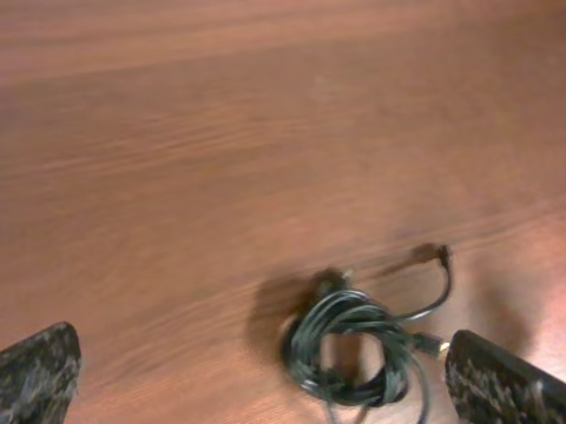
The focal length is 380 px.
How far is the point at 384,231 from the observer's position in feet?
1.279

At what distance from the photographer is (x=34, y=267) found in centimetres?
30.1

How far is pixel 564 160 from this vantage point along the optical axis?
0.478 m

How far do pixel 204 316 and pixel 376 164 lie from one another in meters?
0.232

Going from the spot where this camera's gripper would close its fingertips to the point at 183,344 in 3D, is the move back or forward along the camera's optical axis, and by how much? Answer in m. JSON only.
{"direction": "forward", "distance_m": 0.220}

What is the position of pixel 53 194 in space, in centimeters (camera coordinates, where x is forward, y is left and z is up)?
(31.9, 19.6, 1.5)

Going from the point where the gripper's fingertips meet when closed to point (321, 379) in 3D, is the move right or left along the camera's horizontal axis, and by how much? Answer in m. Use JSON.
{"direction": "right", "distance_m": 0.035}

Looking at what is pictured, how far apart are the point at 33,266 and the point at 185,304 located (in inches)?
4.95

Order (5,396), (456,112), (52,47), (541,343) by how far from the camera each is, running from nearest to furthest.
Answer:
(5,396) → (52,47) → (541,343) → (456,112)

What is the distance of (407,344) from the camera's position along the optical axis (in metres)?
0.327

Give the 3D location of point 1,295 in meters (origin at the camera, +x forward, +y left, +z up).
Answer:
(0.290, 0.221, -0.065)

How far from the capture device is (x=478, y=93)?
47.2cm

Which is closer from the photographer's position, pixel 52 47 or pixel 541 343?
pixel 52 47

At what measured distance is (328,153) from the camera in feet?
1.302

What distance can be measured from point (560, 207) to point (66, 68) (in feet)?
1.823

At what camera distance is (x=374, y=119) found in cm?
42.3

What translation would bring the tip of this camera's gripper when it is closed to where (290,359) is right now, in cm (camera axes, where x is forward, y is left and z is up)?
(21.8, -1.0, -8.7)

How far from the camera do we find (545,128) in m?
0.485

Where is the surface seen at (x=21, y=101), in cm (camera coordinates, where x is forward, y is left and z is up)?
(33.2, 23.3, 9.9)

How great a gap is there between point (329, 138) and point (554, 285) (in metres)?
0.296

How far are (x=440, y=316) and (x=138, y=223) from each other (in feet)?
0.986

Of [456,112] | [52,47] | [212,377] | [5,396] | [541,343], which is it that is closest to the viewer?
[5,396]

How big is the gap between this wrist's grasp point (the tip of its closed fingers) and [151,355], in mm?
249

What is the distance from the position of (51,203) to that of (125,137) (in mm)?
86

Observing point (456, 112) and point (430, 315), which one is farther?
point (456, 112)

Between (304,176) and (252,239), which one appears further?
(304,176)

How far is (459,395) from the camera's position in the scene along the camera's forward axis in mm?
92
